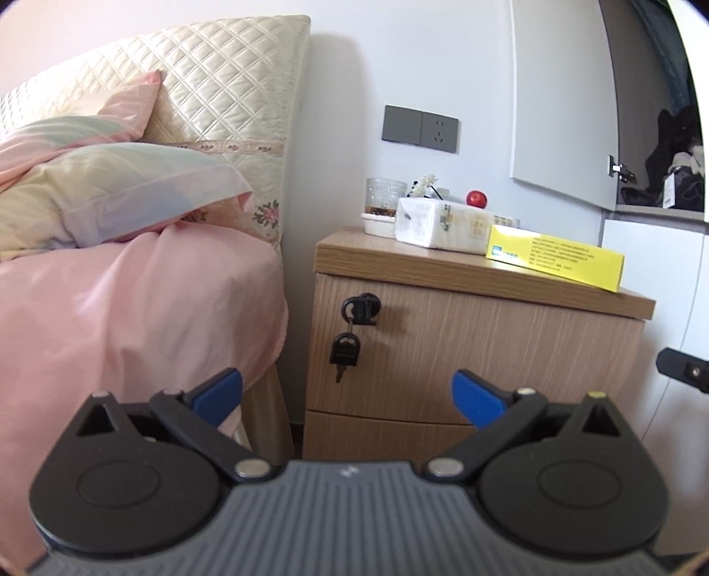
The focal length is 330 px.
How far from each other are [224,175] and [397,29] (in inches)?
22.79

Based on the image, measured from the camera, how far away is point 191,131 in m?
0.512

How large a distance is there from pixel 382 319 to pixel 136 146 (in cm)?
34.7

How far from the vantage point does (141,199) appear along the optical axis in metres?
0.281

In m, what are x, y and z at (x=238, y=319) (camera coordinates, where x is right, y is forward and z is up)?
(-0.125, 0.346, -0.027)

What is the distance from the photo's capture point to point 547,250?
0.301 m

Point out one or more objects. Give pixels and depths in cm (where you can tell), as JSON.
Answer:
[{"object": "glass", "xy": [384, 197]}, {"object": "yellow box", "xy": [555, 259], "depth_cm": 29.6}, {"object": "tissue pack", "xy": [443, 228], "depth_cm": 35.1}, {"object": "light wooden nightstand", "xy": [479, 349], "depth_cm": 29.5}, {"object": "red ball", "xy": [477, 198], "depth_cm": 41.9}]

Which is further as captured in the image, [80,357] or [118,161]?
[118,161]

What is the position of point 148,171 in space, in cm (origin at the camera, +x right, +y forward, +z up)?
(-22.2, 28.9, 13.5)

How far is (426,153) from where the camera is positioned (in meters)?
0.668

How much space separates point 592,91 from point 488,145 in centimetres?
40.3

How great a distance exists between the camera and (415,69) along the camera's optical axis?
614 millimetres

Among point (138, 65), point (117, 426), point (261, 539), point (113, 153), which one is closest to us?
point (261, 539)

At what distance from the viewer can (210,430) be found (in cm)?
7.2

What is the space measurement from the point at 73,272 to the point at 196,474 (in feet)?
0.668

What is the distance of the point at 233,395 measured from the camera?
0.399 feet

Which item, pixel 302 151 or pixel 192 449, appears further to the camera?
pixel 302 151

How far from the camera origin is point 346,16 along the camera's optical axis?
57.3 centimetres
